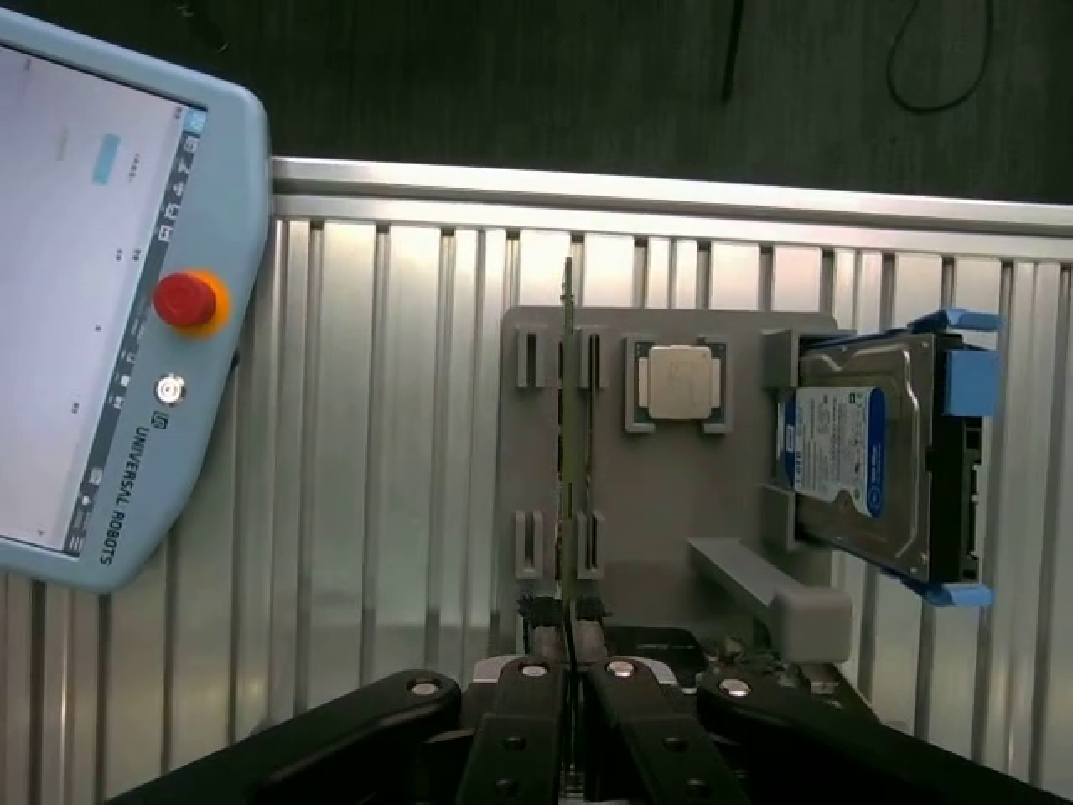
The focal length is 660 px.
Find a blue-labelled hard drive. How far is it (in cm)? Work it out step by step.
Position in the image: (855, 453)
Edges: (872, 562), (896, 330)
Size in pixels = sqrt((896 - 872)^2 + (562 - 330)^2) = 233 px
Physical size: about 10.5 cm
Depth = focal length * physical size / size in pixels = 660 * 10.5 / 233 = 29.7 cm
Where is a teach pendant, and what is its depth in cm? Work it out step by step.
Position in the image: (101, 302)
Edges: (136, 52), (136, 572)
Size in pixels = 572 - 52 = 520 px
Physical size: about 29.0 cm
Depth = focal length * physical size / size in pixels = 660 * 29.0 / 520 = 36.8 cm
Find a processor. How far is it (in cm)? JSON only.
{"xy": [679, 381], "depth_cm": 39.2}
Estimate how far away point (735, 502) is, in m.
0.41
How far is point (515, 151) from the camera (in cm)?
125.2
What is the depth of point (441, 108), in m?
1.24
